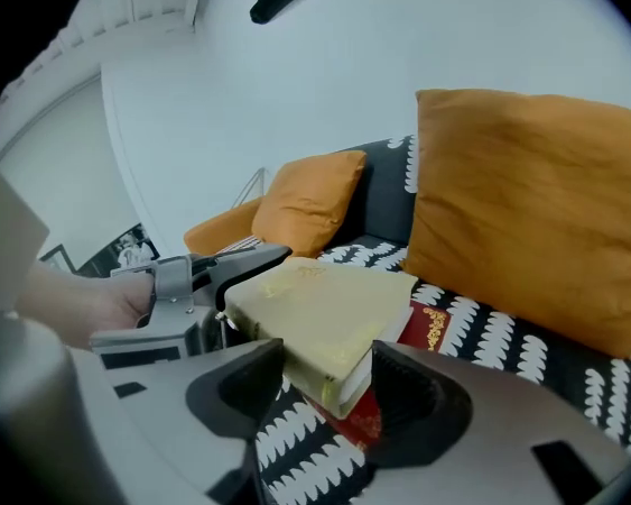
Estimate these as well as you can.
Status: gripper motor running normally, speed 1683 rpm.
Tell me the distance between the camera and the spot at pixel (407, 104). (in m) Reply in plain English.
Depth: 0.334 meters.

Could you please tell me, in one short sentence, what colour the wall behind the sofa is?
The wall behind the sofa is white.

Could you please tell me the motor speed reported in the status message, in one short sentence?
The reported motor speed is 1683 rpm.

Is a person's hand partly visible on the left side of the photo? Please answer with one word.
Yes

Is the red book seen at (429, 326) nearer the camera than the spot at pixel (184, 193) is? (Y/N)
Y

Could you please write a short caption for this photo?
A gripper reaches towards books lying on a patterned sofa with cushions.

